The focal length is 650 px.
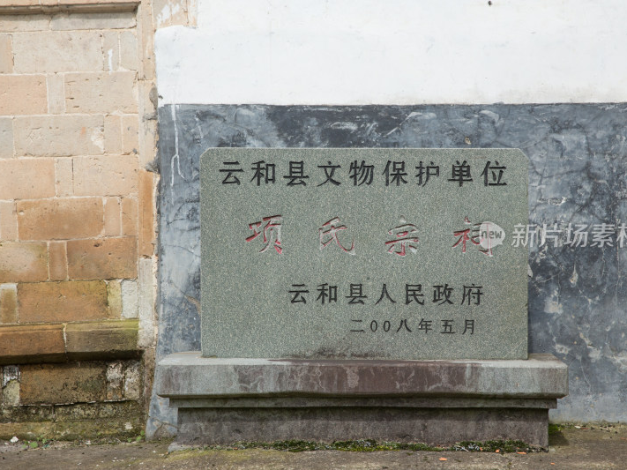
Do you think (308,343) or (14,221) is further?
(14,221)

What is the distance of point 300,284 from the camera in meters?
3.21

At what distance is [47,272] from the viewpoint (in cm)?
379

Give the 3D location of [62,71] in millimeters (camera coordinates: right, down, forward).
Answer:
(-1455, -945, 3775)

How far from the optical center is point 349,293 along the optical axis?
3.20 metres

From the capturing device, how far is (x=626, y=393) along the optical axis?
361cm

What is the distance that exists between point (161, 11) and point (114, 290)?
63.8 inches

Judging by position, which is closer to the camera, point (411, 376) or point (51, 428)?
point (411, 376)

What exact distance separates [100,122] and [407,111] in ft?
5.82

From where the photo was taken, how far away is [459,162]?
3.17m

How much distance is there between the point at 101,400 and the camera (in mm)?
3827

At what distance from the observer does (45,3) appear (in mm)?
3708

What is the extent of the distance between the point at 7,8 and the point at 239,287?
2.15 m

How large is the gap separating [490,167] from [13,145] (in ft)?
8.80

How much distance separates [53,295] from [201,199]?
1.24m

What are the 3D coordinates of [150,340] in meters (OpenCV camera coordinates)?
(-0.95, 0.62, 3.79)

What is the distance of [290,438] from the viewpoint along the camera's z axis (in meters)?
3.19

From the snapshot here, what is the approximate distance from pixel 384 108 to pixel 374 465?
1888 millimetres

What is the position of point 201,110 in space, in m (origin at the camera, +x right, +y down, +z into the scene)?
(-0.63, -0.70, 3.66)

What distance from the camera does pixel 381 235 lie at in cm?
320

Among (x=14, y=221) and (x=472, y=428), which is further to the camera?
(x=14, y=221)
